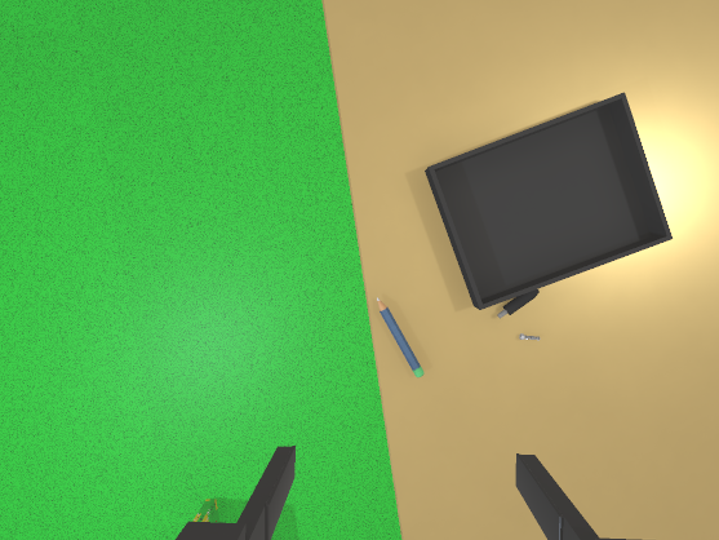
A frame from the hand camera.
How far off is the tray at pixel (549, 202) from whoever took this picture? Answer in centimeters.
43.4 centimetres
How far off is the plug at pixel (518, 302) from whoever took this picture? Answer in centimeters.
43.3 centimetres
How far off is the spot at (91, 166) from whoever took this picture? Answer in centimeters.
137.4 centimetres
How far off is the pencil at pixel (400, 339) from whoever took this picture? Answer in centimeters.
44.2 centimetres
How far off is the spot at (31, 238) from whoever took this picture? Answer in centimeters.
139.8 centimetres
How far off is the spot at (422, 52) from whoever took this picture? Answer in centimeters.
42.8 centimetres
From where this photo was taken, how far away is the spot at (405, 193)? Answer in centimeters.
44.0 centimetres
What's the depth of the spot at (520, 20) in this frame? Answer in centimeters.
42.3 centimetres
